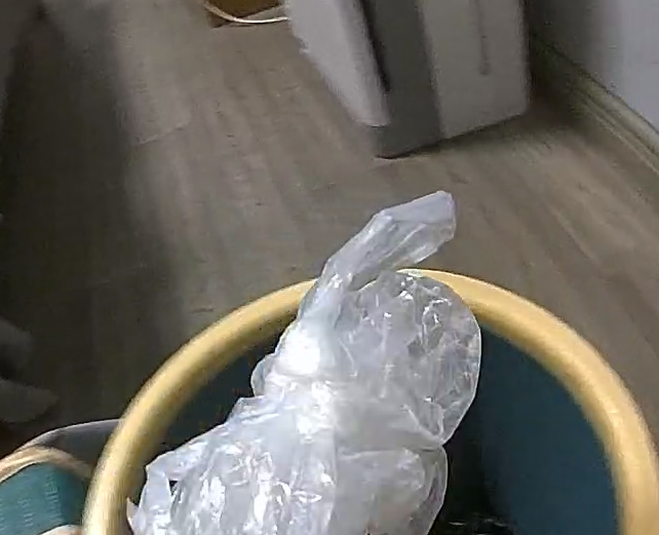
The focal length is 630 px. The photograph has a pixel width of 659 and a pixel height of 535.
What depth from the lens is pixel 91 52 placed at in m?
1.408

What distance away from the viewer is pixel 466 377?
12.5 cm

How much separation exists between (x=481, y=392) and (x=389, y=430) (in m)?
0.252

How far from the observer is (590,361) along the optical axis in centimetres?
26.9

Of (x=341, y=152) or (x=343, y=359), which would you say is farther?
(x=341, y=152)

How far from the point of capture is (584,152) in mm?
771

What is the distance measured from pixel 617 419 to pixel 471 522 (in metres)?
0.224

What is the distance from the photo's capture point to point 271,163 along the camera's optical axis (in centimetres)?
88.6

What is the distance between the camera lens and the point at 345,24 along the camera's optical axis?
70.1cm

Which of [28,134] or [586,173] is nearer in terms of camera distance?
[586,173]

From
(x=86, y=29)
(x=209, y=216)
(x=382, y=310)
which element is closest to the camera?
(x=382, y=310)

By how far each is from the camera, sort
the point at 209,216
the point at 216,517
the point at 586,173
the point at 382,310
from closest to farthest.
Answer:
the point at 216,517 < the point at 382,310 < the point at 586,173 < the point at 209,216

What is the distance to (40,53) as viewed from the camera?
154.3 cm

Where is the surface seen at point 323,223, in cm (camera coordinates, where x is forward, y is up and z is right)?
(77.4, 5.4, -0.6)

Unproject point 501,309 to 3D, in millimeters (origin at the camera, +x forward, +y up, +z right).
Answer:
(301, -18, 84)

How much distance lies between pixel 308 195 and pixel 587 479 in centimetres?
59.5

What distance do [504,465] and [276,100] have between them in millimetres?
771

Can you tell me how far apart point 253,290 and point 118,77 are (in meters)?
0.769

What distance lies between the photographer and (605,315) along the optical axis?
59.9cm

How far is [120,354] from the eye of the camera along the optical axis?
70.2cm

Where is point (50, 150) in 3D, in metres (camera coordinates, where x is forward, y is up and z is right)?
(1.107, 0.242, -0.516)

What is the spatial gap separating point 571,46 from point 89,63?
1.069m

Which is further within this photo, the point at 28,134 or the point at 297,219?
the point at 28,134
